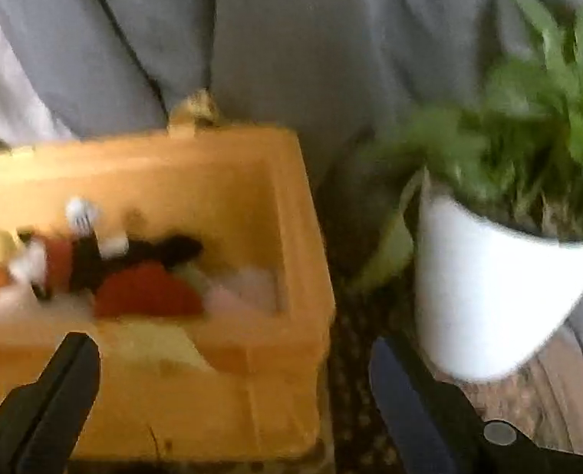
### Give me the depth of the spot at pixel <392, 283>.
41.8 centimetres

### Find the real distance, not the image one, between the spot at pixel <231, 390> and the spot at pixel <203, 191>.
16.4 centimetres

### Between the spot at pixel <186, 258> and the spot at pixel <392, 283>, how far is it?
18.5 centimetres

